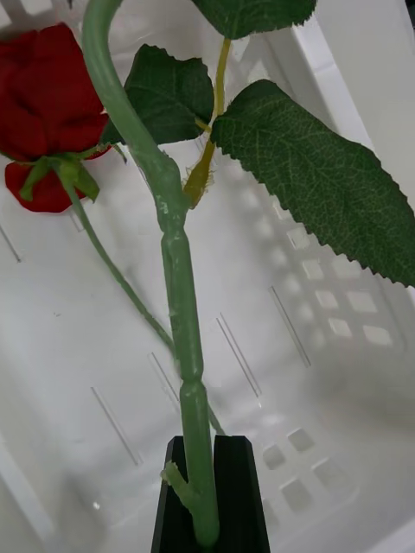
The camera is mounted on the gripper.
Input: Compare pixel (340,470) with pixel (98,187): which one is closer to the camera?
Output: pixel (340,470)
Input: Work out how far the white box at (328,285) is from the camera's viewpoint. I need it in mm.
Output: about 248 mm
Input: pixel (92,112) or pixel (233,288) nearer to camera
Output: pixel (92,112)
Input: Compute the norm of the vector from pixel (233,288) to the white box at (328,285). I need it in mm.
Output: about 70 mm
